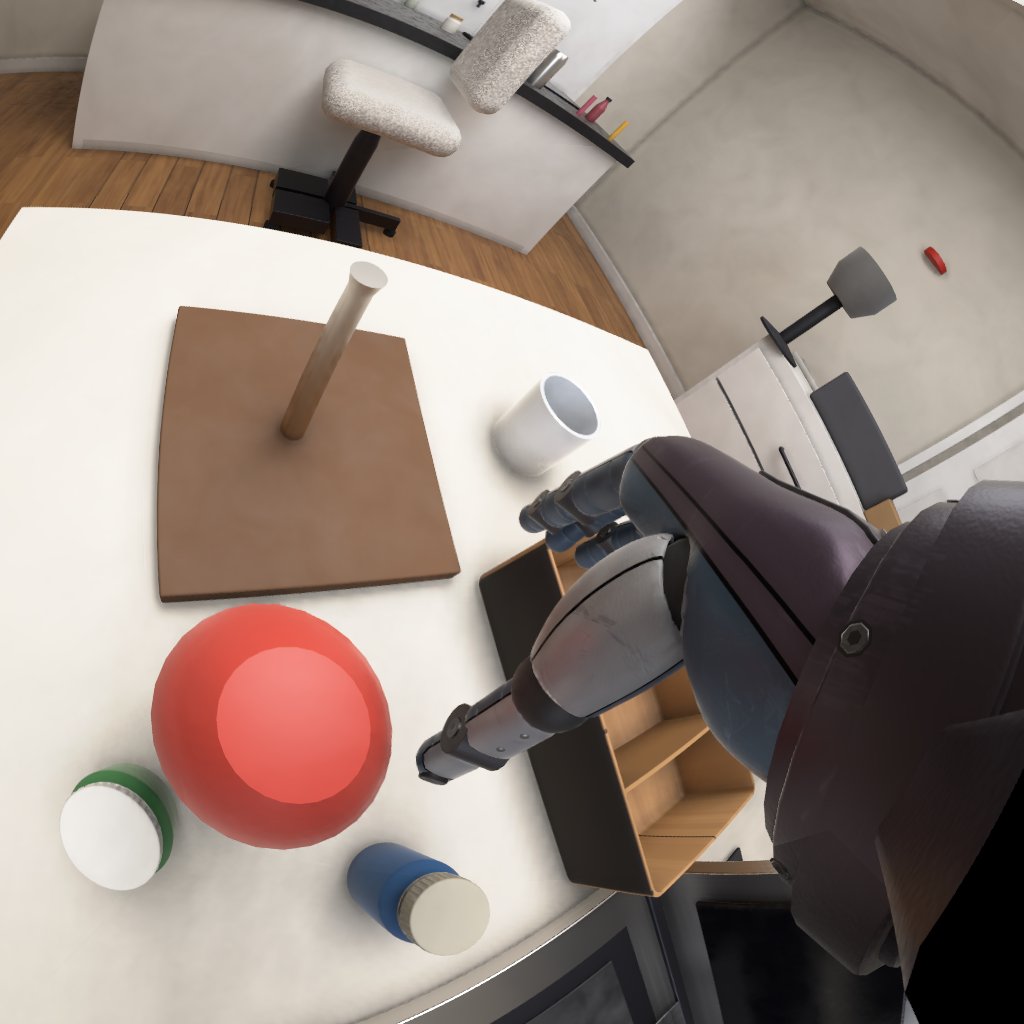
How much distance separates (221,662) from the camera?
2.49 inches

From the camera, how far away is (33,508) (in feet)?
0.611

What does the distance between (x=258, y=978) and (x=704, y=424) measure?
6.913 feet

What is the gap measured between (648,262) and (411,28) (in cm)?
230.2

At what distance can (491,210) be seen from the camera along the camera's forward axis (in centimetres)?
212.6

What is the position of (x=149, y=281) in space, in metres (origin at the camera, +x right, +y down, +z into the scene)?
(-0.319, -0.203, 0.291)

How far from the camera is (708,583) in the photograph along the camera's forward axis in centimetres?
6.3

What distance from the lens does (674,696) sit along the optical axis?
0.429 meters

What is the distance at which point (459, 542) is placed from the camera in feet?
1.278

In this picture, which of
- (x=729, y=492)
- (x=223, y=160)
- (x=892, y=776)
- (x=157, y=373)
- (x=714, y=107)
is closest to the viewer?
(x=892, y=776)

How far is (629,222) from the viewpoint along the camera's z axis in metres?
3.013

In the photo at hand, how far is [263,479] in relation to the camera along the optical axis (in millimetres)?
289

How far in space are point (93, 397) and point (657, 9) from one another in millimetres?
3621

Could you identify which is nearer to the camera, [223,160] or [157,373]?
[157,373]

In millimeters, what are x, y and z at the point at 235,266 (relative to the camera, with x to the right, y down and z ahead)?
(-267, -237, 356)

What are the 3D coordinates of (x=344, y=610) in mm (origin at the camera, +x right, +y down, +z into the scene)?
(-115, 68, 304)

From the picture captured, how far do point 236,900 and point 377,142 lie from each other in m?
2.002

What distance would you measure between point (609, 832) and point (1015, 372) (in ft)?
8.895

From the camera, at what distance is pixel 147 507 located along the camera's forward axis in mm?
242

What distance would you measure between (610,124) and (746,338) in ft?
6.628

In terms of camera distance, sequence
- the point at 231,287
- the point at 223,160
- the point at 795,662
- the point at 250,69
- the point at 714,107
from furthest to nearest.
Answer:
1. the point at 714,107
2. the point at 223,160
3. the point at 250,69
4. the point at 231,287
5. the point at 795,662

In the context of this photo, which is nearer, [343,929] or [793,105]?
[343,929]

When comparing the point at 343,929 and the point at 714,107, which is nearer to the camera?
the point at 343,929
